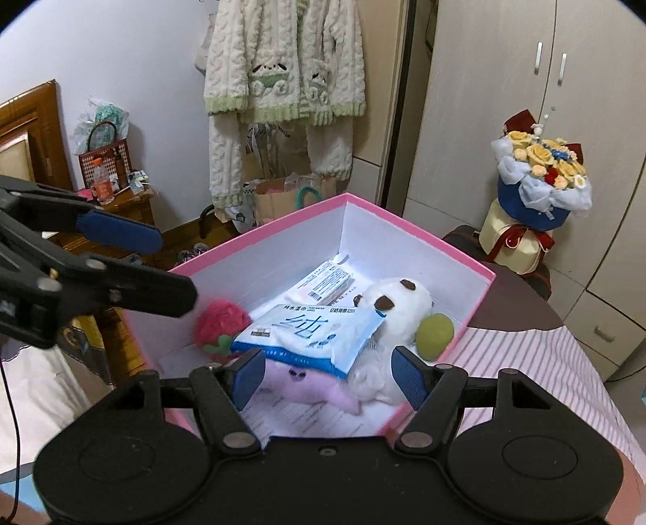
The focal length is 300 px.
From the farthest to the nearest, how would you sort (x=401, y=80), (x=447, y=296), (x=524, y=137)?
(x=401, y=80) > (x=524, y=137) > (x=447, y=296)

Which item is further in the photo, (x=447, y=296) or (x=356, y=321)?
(x=447, y=296)

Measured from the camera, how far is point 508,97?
0.60 meters

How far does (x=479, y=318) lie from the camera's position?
0.37 meters

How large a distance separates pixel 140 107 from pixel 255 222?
77.6cm

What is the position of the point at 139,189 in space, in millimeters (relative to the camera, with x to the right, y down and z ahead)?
(-679, -347, 901)

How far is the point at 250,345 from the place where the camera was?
0.868 ft

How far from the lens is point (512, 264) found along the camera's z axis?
65.7 centimetres

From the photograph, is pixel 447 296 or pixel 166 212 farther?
pixel 166 212

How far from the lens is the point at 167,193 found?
1302 mm

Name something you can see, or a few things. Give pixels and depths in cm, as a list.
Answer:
- purple plush [303, 388]: 25.1 cm
- pink-rimmed white box [404, 226]: 32.3 cm
- blue-and-white wipes pack [311, 335]: 25.3 cm
- red knitted strawberry [220, 323]: 27.4 cm
- green ball [434, 335]: 28.2 cm
- bouquet [541, 178]: 47.0 cm

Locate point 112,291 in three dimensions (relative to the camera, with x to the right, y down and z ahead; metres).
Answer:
(-0.073, 0.002, 0.083)

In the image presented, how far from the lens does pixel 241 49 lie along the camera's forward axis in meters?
0.61

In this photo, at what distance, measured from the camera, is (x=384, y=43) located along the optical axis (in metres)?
0.79

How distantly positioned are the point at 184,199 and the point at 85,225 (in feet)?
4.80

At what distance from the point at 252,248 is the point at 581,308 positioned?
102.6cm

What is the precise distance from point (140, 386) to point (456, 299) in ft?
1.01

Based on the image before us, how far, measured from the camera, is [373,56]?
843 mm
